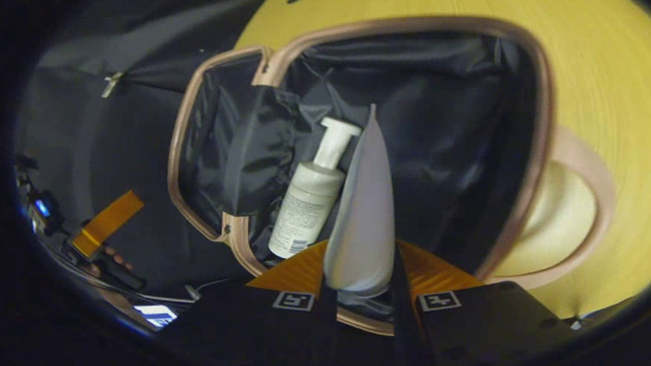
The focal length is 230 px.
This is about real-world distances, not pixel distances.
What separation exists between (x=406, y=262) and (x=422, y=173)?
10.4 centimetres

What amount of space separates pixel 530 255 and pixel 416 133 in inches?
7.14

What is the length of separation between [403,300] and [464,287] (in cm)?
2.9

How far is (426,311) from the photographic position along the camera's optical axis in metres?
0.06

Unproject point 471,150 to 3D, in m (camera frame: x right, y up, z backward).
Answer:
(0.121, 0.030, -0.156)

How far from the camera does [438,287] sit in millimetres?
81

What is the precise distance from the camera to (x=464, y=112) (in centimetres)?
15.5

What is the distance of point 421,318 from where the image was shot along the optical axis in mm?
60

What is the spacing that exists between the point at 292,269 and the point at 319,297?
2.9 cm

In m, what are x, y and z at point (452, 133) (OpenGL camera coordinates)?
(0.107, 0.048, -0.165)

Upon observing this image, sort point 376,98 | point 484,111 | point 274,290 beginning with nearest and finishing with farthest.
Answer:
point 274,290
point 484,111
point 376,98

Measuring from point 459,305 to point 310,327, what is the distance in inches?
2.17

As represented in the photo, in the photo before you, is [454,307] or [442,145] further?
[442,145]

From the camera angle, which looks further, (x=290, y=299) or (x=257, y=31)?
(x=257, y=31)

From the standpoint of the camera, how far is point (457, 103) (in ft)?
0.52

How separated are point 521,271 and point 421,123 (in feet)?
0.66

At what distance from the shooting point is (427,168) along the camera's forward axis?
7.17 inches

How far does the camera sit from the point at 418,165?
187 mm

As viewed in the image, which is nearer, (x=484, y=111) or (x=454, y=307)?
(x=454, y=307)

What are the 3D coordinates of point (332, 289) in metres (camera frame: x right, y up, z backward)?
(0.001, -0.057, -0.093)

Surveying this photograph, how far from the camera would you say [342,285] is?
100mm

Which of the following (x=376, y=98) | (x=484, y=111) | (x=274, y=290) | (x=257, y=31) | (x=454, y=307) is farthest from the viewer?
(x=257, y=31)

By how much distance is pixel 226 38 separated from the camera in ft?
1.28
